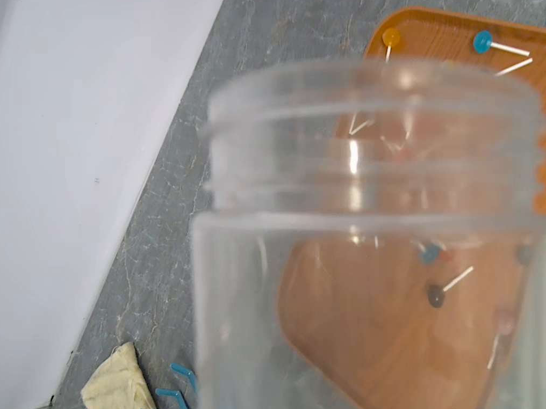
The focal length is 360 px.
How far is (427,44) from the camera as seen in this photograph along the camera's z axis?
0.298 metres

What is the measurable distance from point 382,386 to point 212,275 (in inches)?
1.40

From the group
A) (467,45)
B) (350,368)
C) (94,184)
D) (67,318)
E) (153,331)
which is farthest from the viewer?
(67,318)

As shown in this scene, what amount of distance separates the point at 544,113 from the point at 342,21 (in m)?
0.214

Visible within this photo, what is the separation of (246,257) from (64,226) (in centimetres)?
56.9

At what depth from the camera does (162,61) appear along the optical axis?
52.5 cm

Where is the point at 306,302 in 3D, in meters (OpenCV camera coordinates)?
(0.006, 0.017, 0.065)

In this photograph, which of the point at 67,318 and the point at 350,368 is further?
the point at 67,318

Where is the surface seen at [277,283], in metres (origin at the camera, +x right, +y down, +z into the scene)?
(0.001, 0.013, 0.065)

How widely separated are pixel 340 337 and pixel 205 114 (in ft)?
1.476

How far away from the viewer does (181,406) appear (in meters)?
0.438

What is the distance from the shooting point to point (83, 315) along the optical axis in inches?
25.59

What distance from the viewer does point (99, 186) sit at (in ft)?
1.860

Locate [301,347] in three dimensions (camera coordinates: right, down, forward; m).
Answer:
(0.005, 0.024, 0.063)

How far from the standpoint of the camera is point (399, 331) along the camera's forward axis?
0.240ft

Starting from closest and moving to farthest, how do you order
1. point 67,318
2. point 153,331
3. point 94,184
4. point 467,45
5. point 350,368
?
point 350,368 < point 467,45 < point 153,331 < point 94,184 < point 67,318

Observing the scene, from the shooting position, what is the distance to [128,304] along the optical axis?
0.543 metres

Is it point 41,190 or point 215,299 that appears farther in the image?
point 41,190

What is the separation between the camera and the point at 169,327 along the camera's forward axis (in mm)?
478

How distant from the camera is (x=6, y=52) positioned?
0.454 metres

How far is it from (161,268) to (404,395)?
47.6 cm

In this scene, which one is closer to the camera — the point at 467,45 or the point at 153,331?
the point at 467,45

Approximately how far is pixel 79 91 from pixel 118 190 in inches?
5.21
